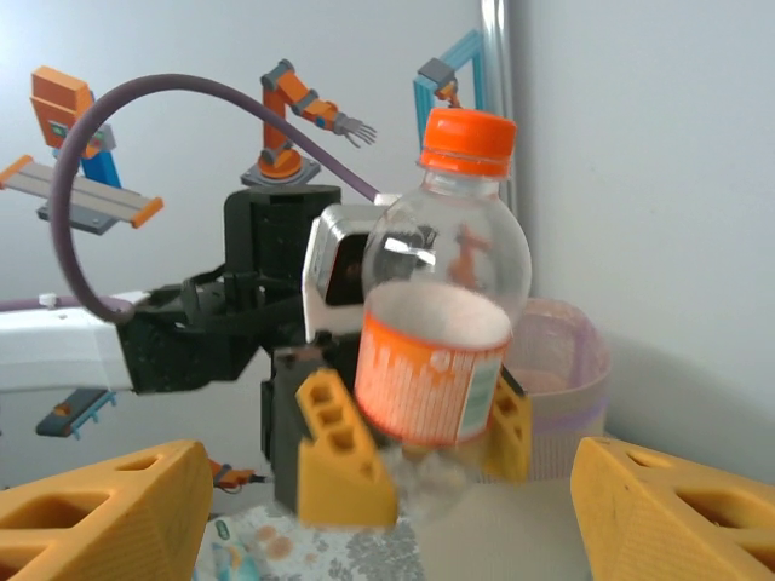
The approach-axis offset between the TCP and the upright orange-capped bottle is 2.9 in.
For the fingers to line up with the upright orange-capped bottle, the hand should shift 0.7 in right.
